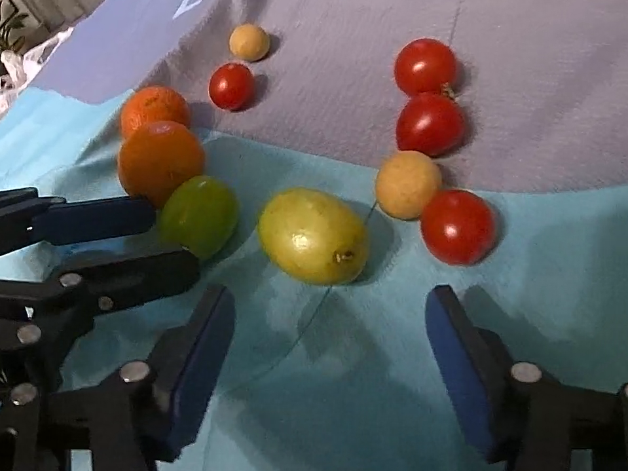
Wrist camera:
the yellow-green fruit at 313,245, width 4.4 centimetres.
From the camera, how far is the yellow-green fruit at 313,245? 13.6 centimetres.
